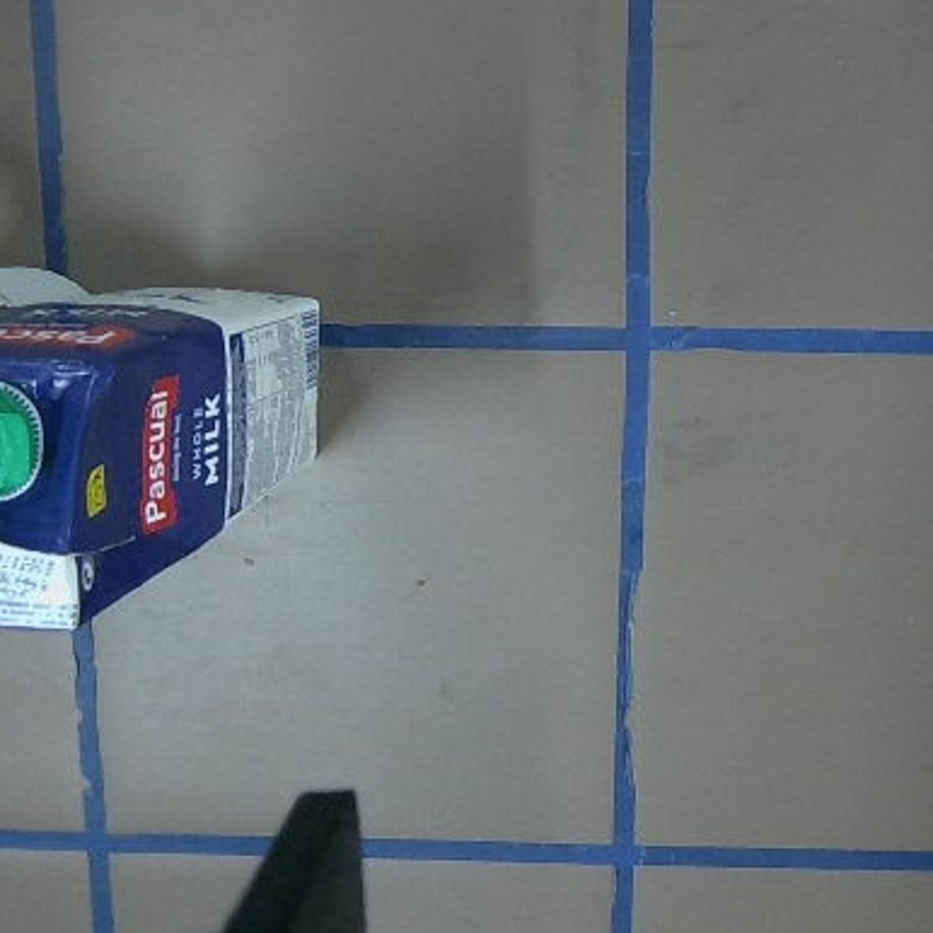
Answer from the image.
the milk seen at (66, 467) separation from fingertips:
0.199 m
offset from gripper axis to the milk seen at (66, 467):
0.150 m to the left / 0.027 m up
